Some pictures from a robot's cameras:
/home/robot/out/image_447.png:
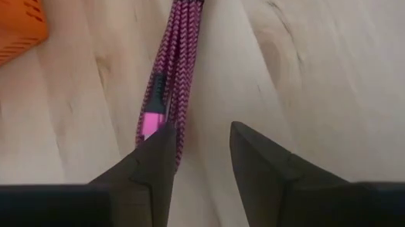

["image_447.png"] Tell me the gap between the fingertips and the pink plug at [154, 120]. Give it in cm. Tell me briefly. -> Distance is 2.3 cm.
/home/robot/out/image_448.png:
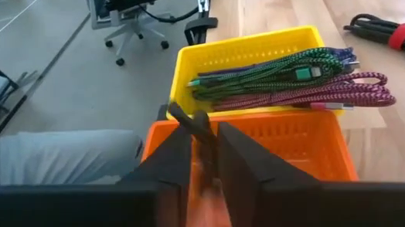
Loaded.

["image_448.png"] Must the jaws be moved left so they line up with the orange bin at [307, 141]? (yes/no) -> no
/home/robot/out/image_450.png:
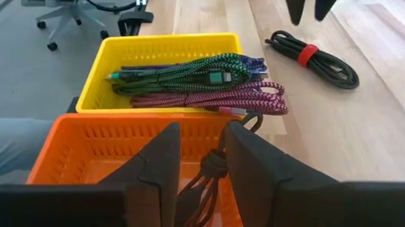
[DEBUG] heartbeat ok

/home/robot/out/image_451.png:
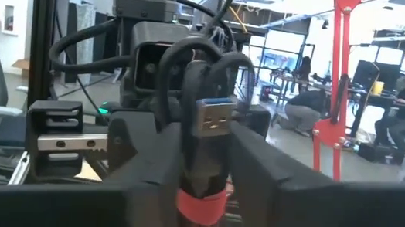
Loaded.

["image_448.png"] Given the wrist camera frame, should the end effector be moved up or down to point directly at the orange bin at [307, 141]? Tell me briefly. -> That's a move down.
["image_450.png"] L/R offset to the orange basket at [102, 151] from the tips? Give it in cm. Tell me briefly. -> Should be 8.3 cm to the left.
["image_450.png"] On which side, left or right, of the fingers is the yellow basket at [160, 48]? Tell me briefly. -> Left, I think.
